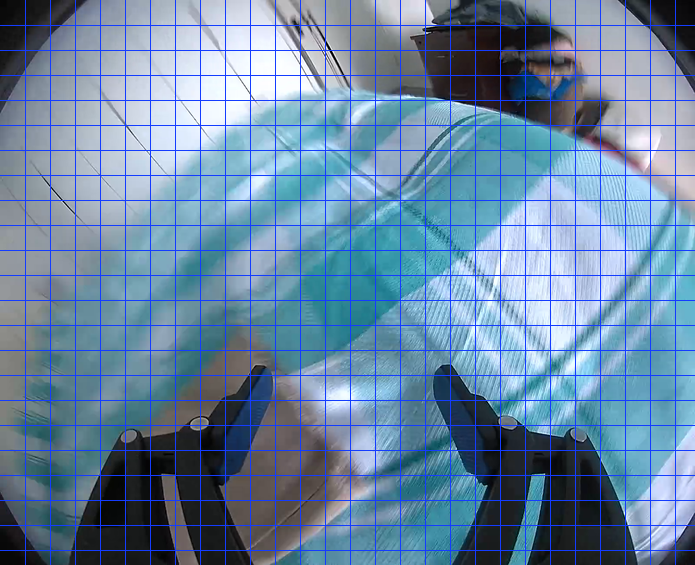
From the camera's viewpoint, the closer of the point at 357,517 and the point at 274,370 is the point at 357,517.
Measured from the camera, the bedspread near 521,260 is 108 mm away.
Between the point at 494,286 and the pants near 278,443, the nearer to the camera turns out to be the point at 494,286.
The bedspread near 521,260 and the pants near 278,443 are 163 mm apart.
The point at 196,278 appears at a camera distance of 272 mm.
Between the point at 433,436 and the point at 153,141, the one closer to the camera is the point at 433,436.
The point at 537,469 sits 54 mm from the camera.
